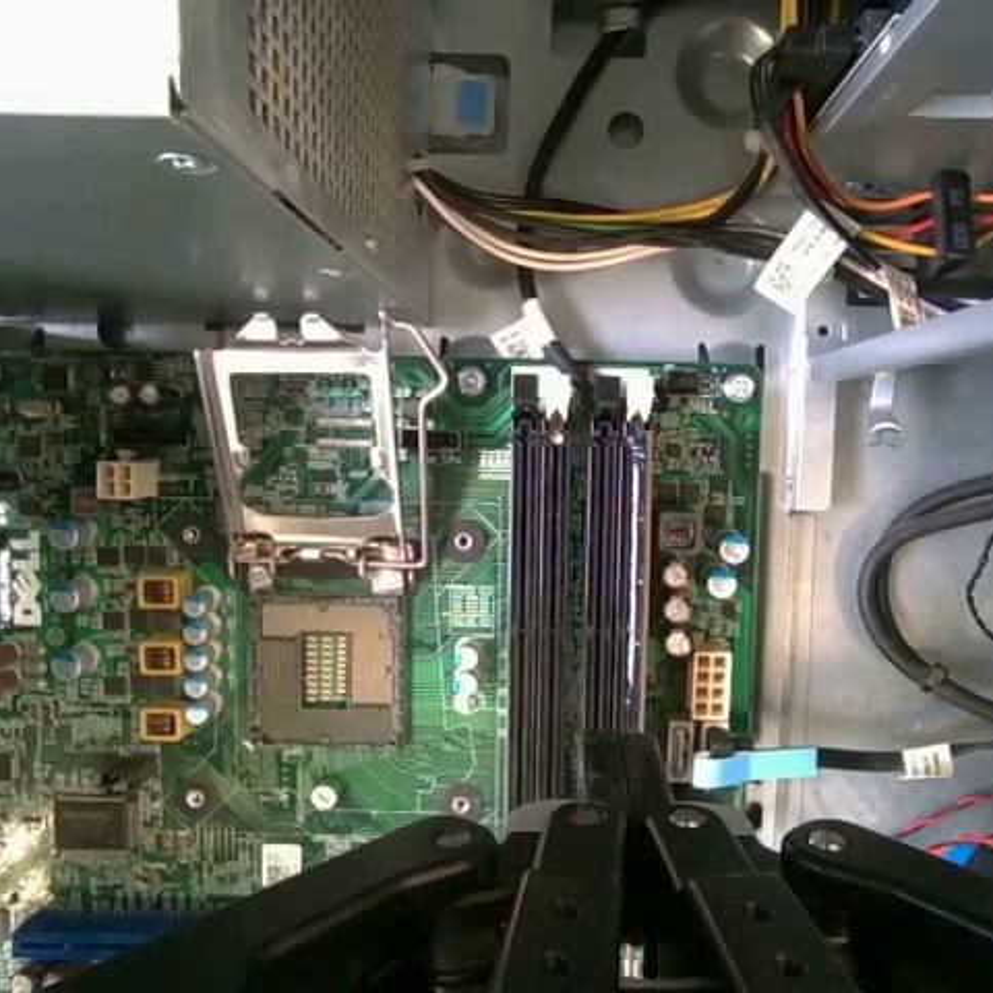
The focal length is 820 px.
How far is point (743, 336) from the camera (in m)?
0.231
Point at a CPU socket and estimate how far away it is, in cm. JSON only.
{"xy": [325, 671], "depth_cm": 22.6}
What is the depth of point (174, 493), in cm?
22.3
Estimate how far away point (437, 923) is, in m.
0.101
